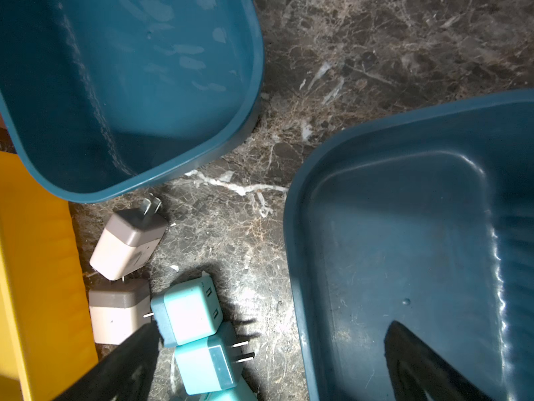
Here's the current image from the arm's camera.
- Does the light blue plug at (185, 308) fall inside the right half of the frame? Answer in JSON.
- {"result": "no"}
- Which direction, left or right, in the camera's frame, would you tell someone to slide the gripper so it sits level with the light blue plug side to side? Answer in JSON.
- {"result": "left"}
